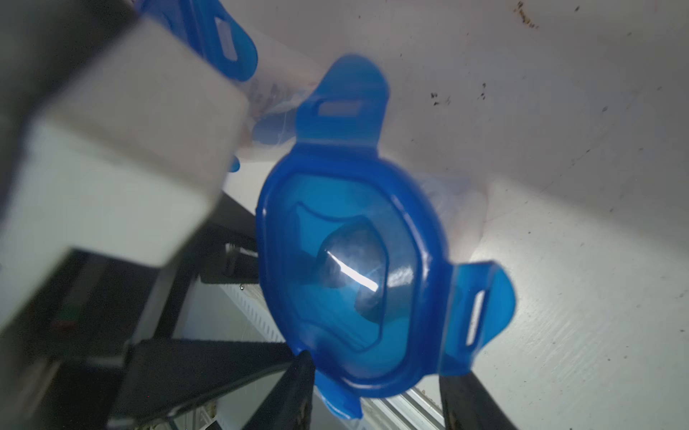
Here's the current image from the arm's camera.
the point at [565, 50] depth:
15 centimetres
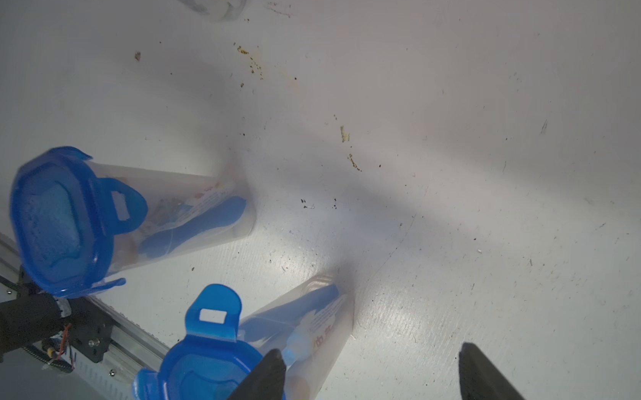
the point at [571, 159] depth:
18 centimetres
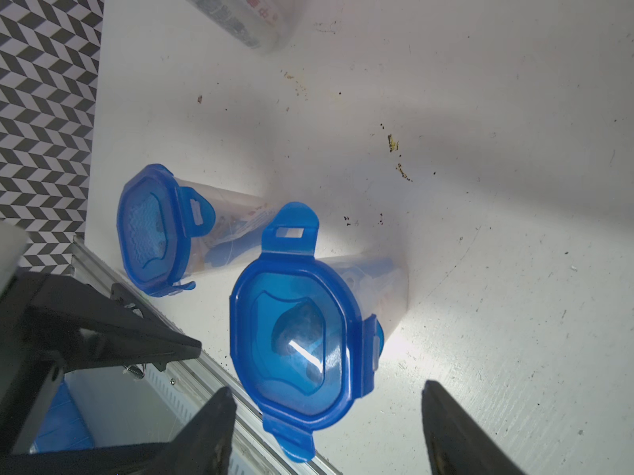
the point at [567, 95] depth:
19 centimetres
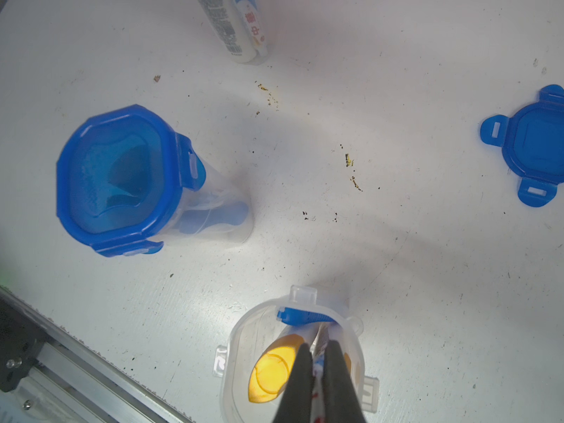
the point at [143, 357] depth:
28 centimetres
